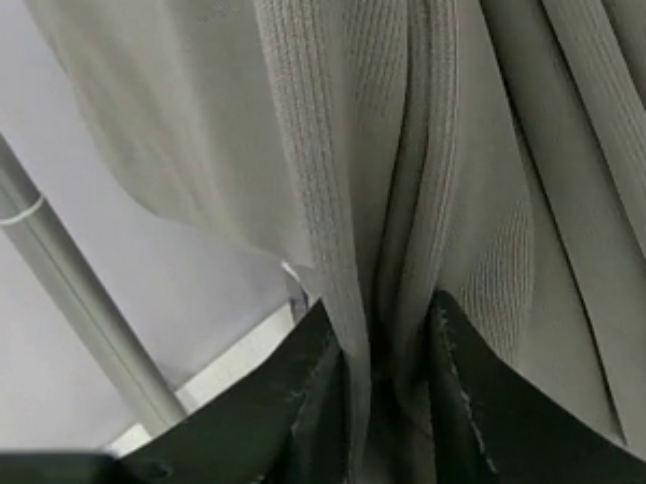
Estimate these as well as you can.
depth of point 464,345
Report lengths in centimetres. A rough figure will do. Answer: Approximately 11 cm
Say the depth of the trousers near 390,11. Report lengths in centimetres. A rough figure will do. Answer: Approximately 11 cm
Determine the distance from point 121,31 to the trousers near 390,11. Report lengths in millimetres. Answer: Approximately 145 mm
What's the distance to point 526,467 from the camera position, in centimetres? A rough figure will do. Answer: Approximately 7 cm
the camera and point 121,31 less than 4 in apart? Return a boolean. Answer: False
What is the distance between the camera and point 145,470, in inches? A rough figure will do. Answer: Approximately 3 in
